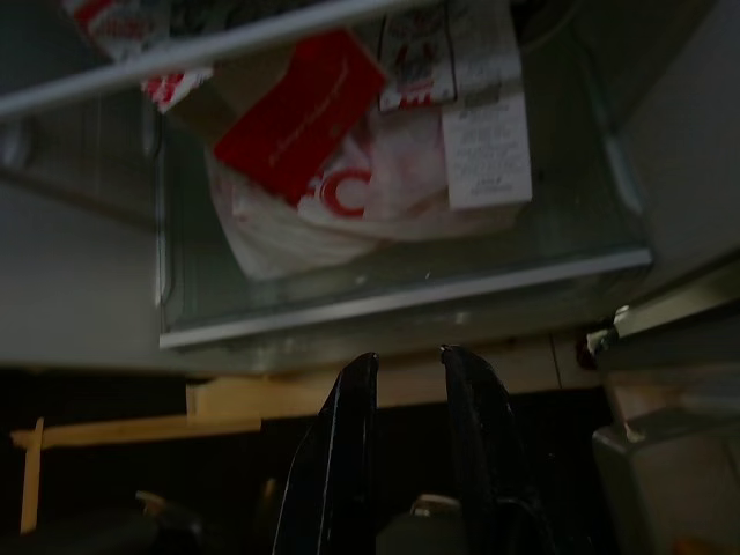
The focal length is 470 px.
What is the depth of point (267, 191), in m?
0.239
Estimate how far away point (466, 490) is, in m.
0.076
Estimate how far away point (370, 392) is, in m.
0.090
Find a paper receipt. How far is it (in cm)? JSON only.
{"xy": [486, 145], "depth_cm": 21.9}
